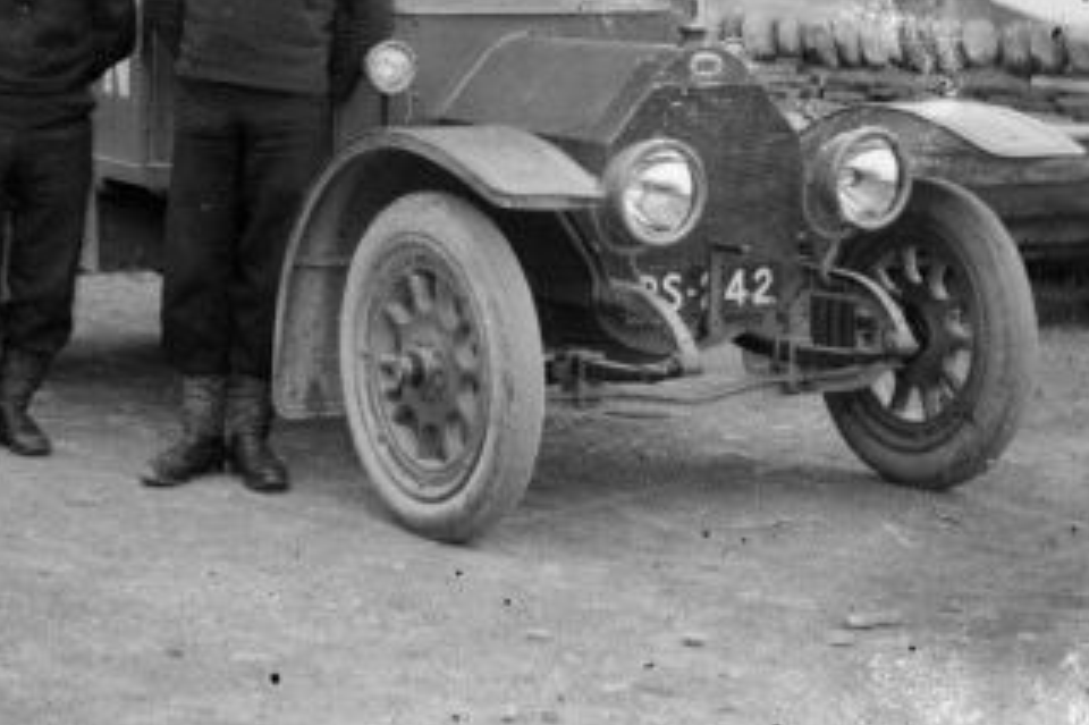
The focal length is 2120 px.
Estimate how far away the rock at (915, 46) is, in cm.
935.2
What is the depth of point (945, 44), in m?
9.38
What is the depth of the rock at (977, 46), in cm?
929.7
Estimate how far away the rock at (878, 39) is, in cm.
936.7
